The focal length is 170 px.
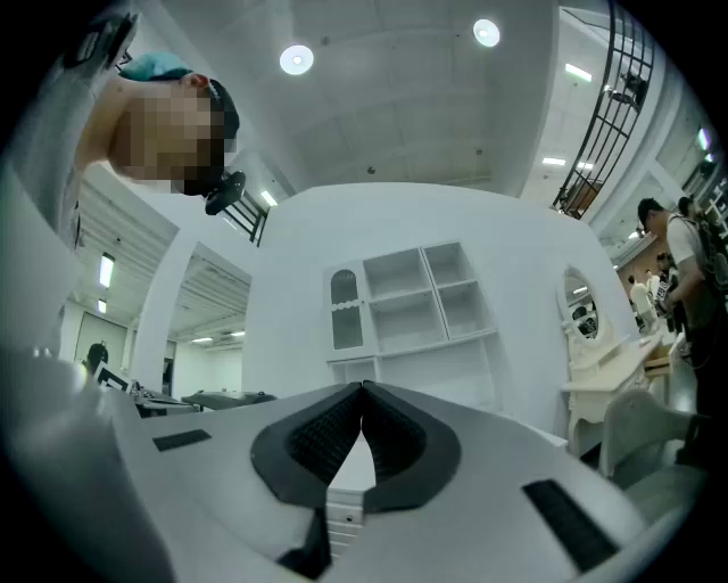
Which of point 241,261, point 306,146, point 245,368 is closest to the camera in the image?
point 245,368

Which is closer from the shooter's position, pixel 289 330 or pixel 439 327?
pixel 439 327

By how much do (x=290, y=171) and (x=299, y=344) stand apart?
3.466 metres

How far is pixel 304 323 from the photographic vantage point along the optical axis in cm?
132.8

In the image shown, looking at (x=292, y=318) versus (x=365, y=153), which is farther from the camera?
(x=365, y=153)

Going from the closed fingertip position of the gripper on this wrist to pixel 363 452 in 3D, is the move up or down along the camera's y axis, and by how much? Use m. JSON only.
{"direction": "down", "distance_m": 0.736}

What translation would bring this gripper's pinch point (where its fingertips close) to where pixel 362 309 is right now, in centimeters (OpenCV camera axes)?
(-1.3, 3.3, 88.4)

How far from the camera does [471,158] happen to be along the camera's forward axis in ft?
10.830

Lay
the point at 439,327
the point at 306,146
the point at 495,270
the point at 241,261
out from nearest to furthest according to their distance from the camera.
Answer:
1. the point at 439,327
2. the point at 495,270
3. the point at 241,261
4. the point at 306,146

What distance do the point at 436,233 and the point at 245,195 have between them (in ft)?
8.175

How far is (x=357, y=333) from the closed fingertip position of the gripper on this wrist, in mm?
858

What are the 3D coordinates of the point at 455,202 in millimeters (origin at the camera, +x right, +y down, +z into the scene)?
(867, -891, 1431)

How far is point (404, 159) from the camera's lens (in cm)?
350.7

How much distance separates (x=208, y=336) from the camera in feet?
10.027

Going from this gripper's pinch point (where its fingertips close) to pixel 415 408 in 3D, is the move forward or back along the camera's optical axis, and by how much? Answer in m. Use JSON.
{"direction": "back", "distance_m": 0.033}

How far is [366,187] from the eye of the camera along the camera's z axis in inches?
71.08

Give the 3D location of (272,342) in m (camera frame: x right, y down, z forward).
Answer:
(-0.808, 0.414, 1.353)

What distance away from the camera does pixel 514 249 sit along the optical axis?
3.647 feet

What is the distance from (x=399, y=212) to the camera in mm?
1526

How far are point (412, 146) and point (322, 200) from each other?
10.304ft

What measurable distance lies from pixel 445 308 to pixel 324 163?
4324 mm

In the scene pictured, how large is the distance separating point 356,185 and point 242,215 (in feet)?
4.992

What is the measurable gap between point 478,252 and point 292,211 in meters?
2.125

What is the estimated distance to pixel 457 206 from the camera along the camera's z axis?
140.2cm

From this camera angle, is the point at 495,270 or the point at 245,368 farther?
the point at 245,368

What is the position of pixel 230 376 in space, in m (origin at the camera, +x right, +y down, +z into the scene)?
(-2.874, 1.740, 2.880)

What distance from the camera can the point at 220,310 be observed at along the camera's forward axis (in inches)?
89.30
